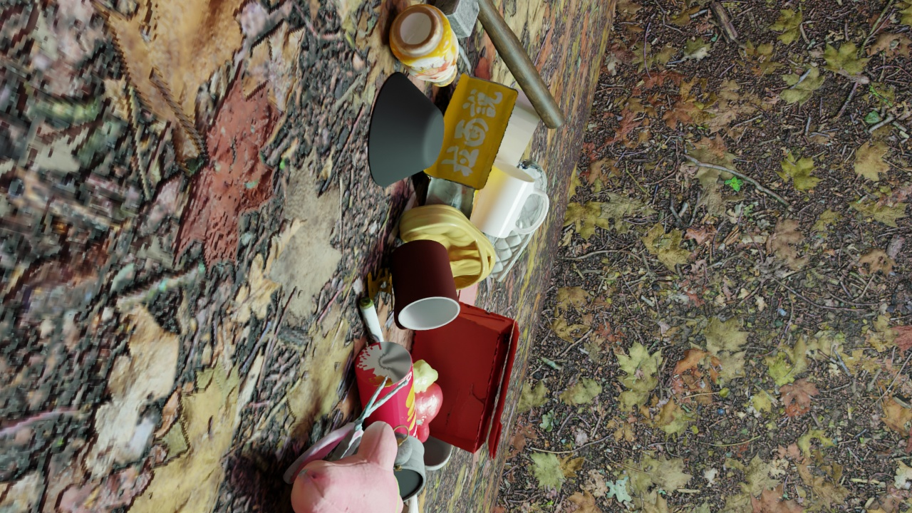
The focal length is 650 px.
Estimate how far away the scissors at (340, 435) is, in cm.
70.5
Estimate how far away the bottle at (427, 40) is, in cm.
68.0
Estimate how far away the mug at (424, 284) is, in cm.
78.8
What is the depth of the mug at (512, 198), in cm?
94.6
